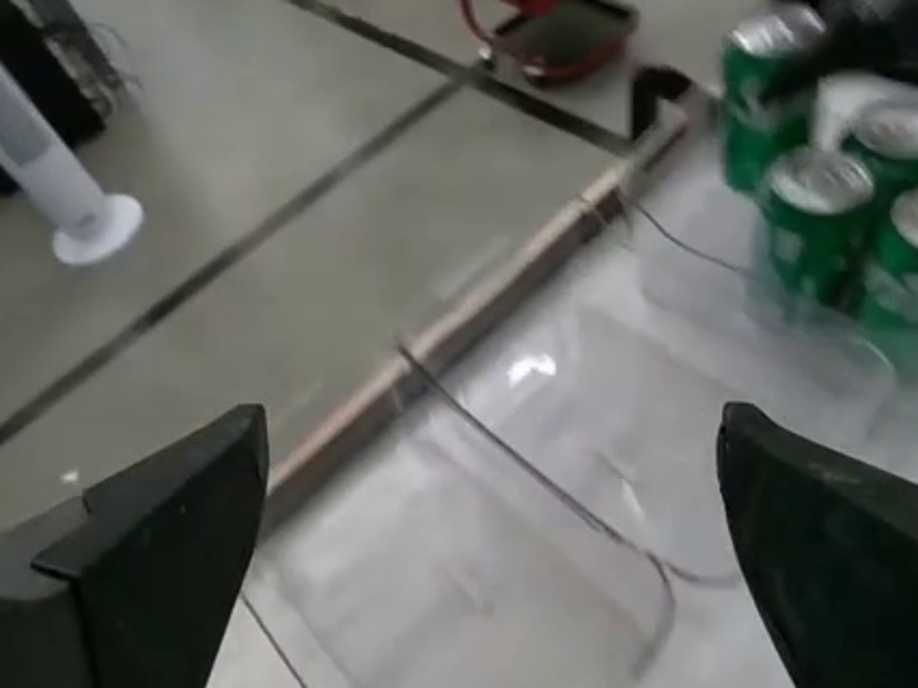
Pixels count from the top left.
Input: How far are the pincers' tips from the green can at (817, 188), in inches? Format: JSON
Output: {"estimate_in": 15.5}
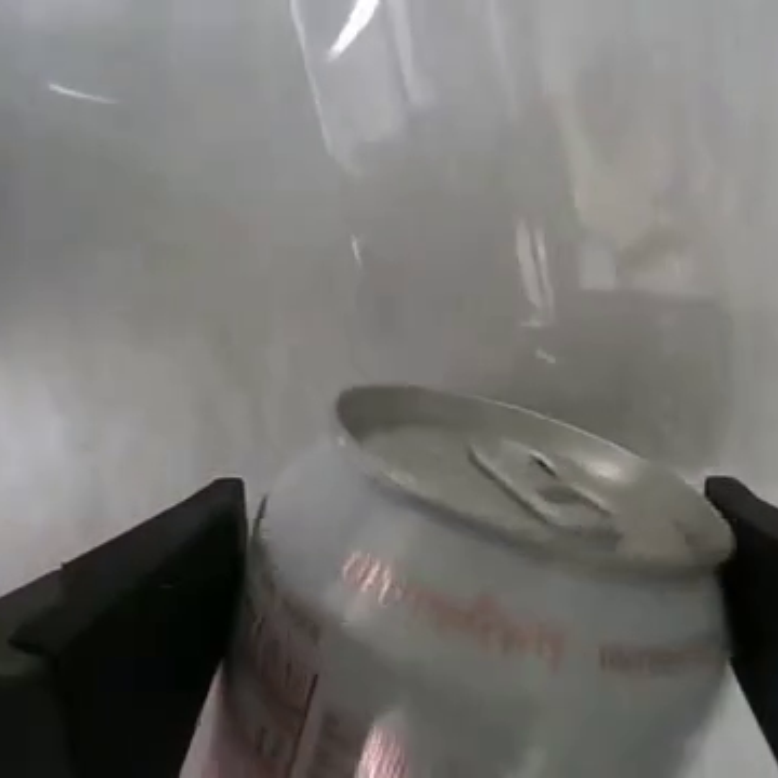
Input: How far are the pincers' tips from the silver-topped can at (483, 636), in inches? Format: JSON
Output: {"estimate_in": 1.5}
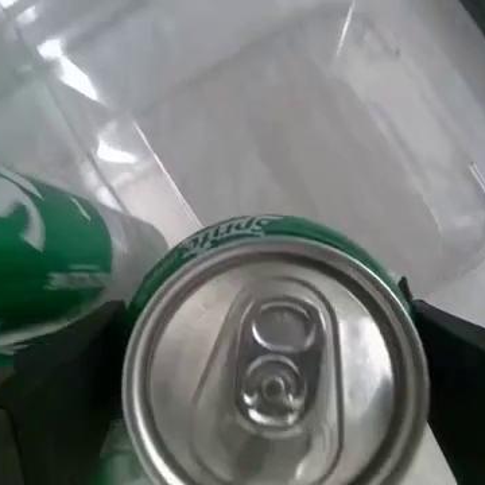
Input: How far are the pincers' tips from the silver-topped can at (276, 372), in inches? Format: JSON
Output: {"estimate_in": 1.1}
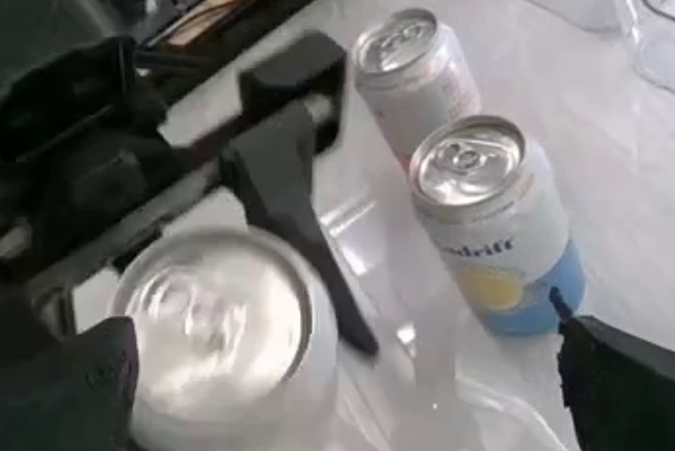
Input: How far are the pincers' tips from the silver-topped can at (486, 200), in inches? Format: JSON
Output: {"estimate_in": 7.3}
